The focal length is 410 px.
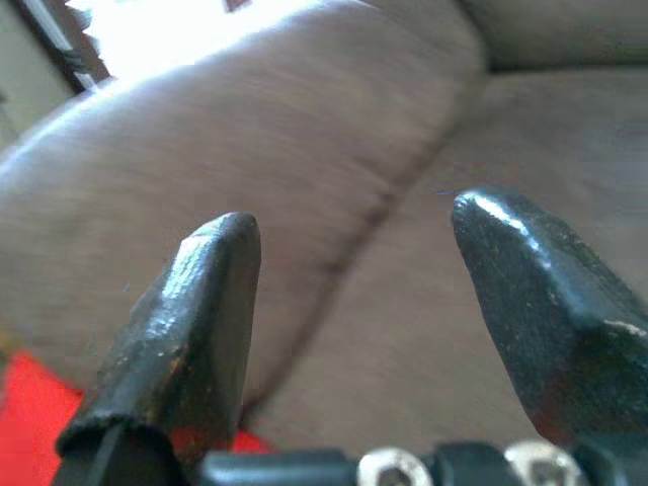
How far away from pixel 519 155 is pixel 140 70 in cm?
34.6

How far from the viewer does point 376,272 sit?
32.6 centimetres

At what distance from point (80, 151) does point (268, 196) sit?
133 millimetres

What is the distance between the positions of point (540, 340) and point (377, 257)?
27.1cm

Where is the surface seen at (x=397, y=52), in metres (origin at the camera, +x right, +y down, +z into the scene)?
(0.079, -0.190, 0.417)

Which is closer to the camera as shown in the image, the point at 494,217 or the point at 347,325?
the point at 494,217

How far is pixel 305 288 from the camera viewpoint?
0.304 meters

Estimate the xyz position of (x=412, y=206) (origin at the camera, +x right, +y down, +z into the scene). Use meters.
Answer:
(0.082, -0.028, 0.363)

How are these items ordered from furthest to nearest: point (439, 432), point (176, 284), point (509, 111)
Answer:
point (509, 111) → point (439, 432) → point (176, 284)

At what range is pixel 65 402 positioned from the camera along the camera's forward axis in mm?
281

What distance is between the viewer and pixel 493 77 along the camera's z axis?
504 mm

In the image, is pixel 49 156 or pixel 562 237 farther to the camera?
pixel 49 156

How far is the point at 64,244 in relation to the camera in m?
0.252

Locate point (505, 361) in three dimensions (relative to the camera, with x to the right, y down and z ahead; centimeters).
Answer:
(3.6, 2.4, 7.9)

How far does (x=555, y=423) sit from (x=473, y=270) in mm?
35

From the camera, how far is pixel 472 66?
48.5 centimetres

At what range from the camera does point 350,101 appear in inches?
14.26

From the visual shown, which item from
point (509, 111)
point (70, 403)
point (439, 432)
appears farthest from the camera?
point (509, 111)

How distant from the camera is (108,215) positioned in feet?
0.852

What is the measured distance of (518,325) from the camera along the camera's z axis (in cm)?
7.2

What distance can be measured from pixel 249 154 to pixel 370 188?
11.0cm

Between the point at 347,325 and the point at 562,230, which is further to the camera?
the point at 347,325

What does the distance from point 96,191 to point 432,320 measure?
0.242 metres
